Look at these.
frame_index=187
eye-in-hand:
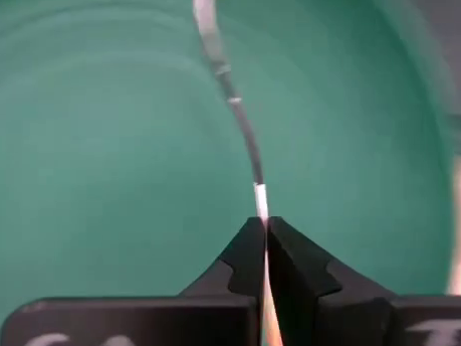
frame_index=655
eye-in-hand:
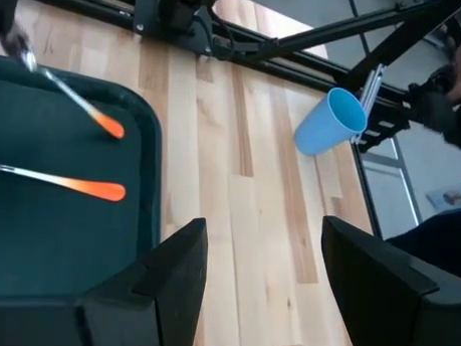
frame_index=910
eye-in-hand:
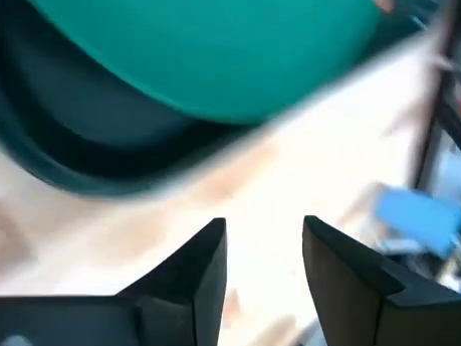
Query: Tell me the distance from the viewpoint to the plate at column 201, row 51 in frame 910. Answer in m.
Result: 0.170
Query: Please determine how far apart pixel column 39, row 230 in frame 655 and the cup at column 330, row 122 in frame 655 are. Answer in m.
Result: 0.403
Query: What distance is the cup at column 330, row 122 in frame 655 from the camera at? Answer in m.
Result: 0.490
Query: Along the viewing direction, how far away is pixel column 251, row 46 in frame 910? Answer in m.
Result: 0.194
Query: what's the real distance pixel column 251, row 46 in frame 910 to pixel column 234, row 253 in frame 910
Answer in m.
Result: 0.165
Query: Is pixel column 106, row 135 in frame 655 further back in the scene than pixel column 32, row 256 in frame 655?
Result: Yes
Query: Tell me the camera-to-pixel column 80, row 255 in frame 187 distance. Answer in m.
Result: 0.146
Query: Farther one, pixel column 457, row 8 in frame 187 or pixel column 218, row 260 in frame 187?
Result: pixel column 457, row 8 in frame 187
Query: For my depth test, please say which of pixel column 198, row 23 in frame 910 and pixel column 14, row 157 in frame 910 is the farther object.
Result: pixel column 198, row 23 in frame 910
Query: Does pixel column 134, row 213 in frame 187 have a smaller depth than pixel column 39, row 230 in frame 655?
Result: Yes
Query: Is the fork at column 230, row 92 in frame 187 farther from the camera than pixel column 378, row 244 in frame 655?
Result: Yes
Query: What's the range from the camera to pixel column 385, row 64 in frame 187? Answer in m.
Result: 0.161
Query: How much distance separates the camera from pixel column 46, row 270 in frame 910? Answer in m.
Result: 0.164
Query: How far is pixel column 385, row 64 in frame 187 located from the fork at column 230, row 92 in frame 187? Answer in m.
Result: 0.079
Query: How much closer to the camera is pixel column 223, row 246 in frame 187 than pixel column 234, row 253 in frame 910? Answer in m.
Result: 0.120
